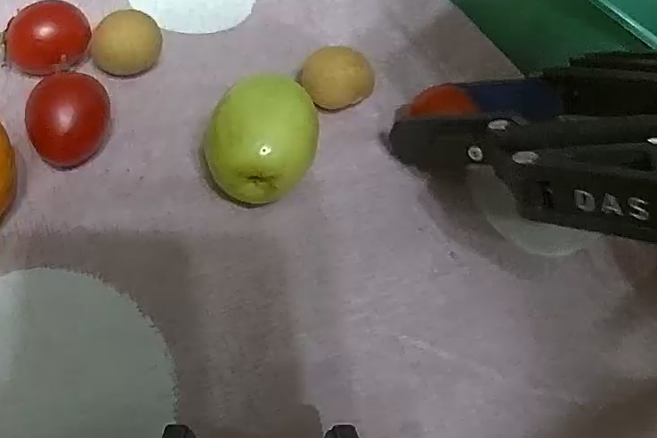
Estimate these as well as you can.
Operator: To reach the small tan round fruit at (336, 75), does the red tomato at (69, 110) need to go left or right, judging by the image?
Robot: right
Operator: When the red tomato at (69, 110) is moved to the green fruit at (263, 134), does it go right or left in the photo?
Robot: right
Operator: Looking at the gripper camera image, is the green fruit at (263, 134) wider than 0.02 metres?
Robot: yes
